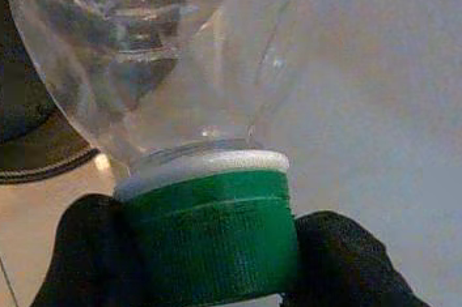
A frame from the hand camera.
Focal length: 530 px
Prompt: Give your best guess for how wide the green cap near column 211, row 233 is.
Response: ~2.5 centimeters.

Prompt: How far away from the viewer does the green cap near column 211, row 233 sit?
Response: ~7.9 centimeters.

